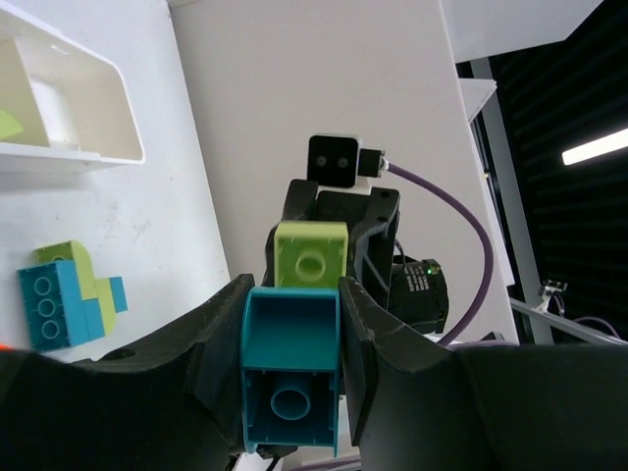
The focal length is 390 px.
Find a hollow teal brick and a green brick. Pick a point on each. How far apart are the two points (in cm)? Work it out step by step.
Hollow teal brick: pixel (51, 289), depth ≈ 27.3 cm
Green brick: pixel (310, 247), depth ≈ 17.4 cm
Gap in the image plane ≈ 19.0 cm
Depth gap = 27.3 − 17.4 = 9.9 cm
Total distance = √(gap in the image plane² + depth gap²) = √(19.0² + 9.9²) = 21.4 cm
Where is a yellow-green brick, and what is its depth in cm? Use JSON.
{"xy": [69, 250], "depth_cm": 29.2}
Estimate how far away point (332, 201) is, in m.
0.29
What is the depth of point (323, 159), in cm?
31.8
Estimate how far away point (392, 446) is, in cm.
6.6
